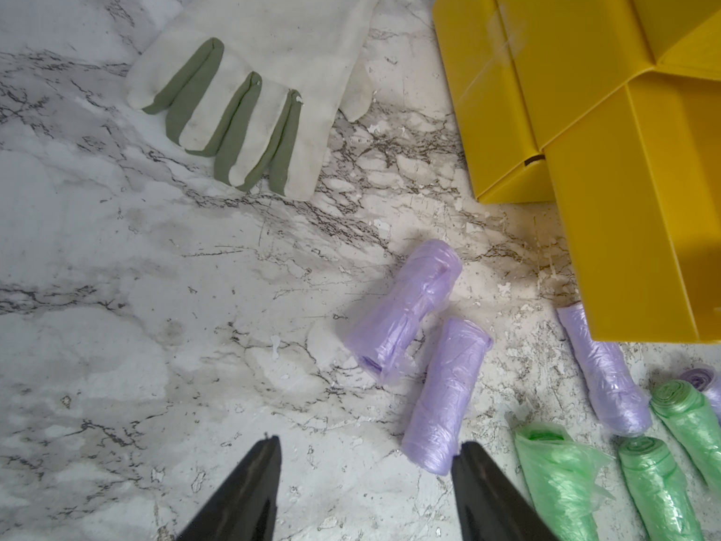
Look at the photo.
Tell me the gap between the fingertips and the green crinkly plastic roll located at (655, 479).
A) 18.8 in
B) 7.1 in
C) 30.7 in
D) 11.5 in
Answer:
D
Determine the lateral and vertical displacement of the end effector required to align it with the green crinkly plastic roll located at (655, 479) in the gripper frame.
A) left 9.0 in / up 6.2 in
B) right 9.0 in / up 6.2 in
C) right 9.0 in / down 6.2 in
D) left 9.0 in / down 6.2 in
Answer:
C
